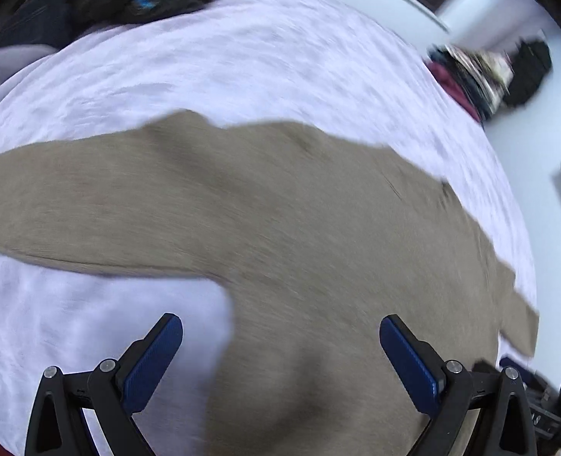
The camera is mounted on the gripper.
Depth-wise, of point column 463, row 356 and point column 180, row 292, the nearer is point column 180, row 292.
With point column 207, row 283 set to zero depth, point column 134, row 93 sits at 6.9 cm.
The segment joining point column 463, row 356 and point column 207, row 283 has a length of 28.9 cm.
Between point column 169, row 291 and point column 220, row 157, the one closer to the camera is point column 169, row 291.
Point column 268, row 308 appears at a camera distance of 16.2 cm.
Measured point to point, point column 220, row 157 and point column 169, row 291 are 13.2 cm apart.
